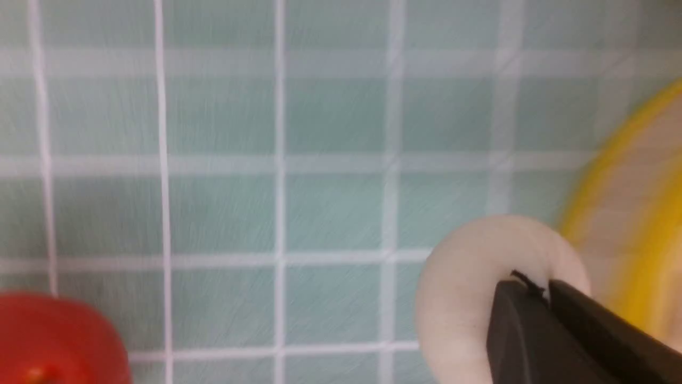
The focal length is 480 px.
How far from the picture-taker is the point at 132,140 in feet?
0.637

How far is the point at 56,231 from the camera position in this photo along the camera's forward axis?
197 mm

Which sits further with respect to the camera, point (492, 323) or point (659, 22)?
point (659, 22)

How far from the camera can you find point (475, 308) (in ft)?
0.385

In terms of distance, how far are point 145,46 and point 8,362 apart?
121 millimetres

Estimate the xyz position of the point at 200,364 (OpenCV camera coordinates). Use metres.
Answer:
(-0.062, 0.071, 0.207)

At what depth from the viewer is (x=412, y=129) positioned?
0.201 meters

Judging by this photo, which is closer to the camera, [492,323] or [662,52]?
[492,323]

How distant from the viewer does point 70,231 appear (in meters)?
0.197

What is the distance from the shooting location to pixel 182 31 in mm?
189

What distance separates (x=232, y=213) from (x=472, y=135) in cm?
10.6

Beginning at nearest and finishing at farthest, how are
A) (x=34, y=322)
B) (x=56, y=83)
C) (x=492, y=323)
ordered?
(x=492, y=323) < (x=34, y=322) < (x=56, y=83)

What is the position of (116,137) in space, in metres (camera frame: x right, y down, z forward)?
(-0.091, -0.024, 0.194)

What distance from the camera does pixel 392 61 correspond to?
7.71 inches

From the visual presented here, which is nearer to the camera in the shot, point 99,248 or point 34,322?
point 34,322

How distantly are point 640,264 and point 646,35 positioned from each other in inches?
3.90

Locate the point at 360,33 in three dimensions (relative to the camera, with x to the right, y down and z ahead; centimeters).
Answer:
(0.7, -6.6, 19.3)

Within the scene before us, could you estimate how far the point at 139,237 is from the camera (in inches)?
7.84

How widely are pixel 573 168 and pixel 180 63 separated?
0.169 meters

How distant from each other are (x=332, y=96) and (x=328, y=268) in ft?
0.237

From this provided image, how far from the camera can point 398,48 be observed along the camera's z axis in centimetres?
19.5

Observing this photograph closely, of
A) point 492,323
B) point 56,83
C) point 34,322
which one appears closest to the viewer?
point 492,323

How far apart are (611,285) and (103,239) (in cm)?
19.9
